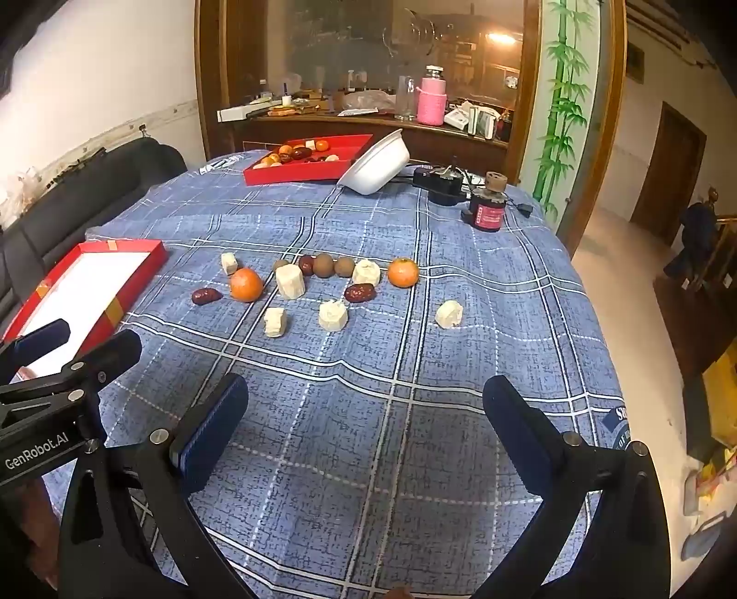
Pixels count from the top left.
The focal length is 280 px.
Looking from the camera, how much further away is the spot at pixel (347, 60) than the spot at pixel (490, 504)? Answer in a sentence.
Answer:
In this image, the spot at pixel (347, 60) is behind the spot at pixel (490, 504) by roughly 25.9 in.
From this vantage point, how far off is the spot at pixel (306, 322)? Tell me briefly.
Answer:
The spot at pixel (306, 322) sits 10.2 in from the camera.
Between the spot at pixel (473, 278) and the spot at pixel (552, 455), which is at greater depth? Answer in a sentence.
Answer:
Between the spot at pixel (473, 278) and the spot at pixel (552, 455), the object deeper in the scene is the spot at pixel (473, 278).
